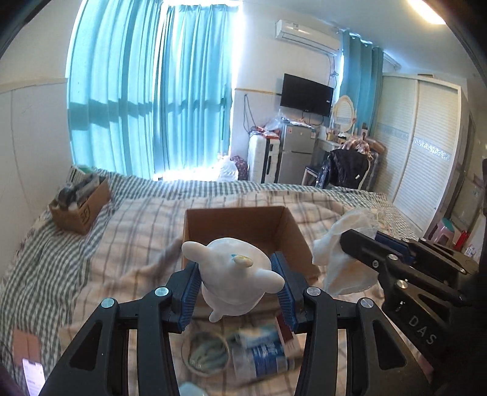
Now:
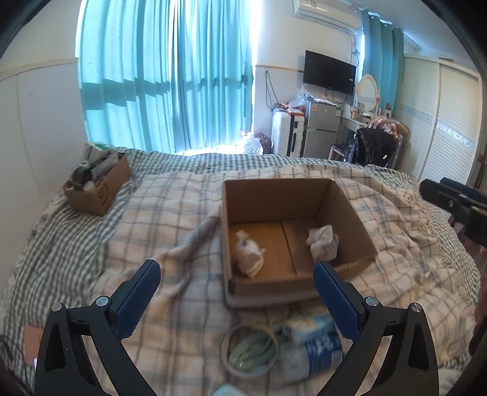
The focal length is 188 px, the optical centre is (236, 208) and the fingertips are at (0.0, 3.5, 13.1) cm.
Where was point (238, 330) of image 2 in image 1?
[197, 336]
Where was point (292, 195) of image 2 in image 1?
[248, 221]
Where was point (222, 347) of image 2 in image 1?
[183, 350]
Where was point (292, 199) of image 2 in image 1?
[248, 225]
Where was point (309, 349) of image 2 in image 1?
[255, 353]
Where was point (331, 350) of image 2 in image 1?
[276, 354]
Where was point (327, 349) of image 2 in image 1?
[271, 354]
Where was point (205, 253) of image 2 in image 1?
[171, 271]
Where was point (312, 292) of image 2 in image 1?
[263, 306]
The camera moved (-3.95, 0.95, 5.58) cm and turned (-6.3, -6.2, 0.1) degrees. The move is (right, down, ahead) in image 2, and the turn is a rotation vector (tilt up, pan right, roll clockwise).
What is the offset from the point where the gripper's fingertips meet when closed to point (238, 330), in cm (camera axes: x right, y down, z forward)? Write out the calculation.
In image 1: (197, 336)
Lens distortion: too large to triangulate
Depth by eye ≈ 23.7 cm
Right of the camera ≈ 0.3 cm
Down from the camera ≈ 18.0 cm
Offset = (right, down, depth) − fingertips = (0.3, 18.0, 23.7) − (0.0, 3.5, 13.1) = (0.3, 14.5, 10.6) cm
Between the fingers? no
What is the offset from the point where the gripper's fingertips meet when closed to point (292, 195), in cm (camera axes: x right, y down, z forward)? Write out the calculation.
In image 1: (248, 221)
Lens distortion: too large to triangulate
Depth by eye ≈ 35.0 cm
Right of the camera ≈ 10.7 cm
Down from the camera ≈ -2.5 cm
Offset = (right, down, depth) − fingertips = (10.7, -2.5, 35.0) − (0.0, 3.5, 13.1) = (10.7, -6.0, 21.9) cm
Between the fingers? no
